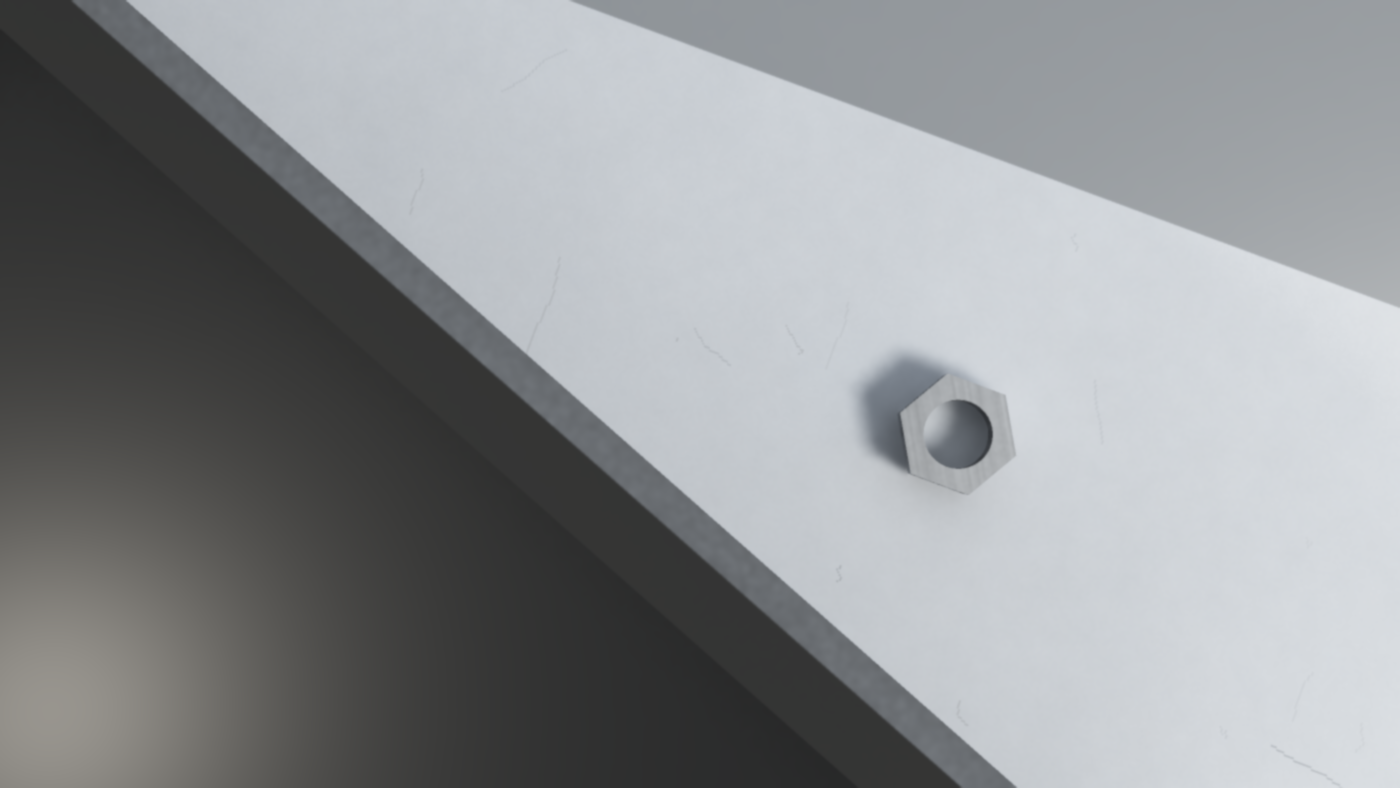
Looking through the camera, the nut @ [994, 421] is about 44.6 cm away.
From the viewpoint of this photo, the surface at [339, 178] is 45.7 cm away.
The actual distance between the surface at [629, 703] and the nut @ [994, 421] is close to 7.0 cm.
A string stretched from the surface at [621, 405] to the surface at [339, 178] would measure 5.6 cm.
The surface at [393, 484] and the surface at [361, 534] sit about 0.9 cm from each other.
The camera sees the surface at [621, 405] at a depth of 45.6 cm.
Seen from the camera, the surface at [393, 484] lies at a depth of 45.3 cm.
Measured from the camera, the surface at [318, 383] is 45.3 cm away.
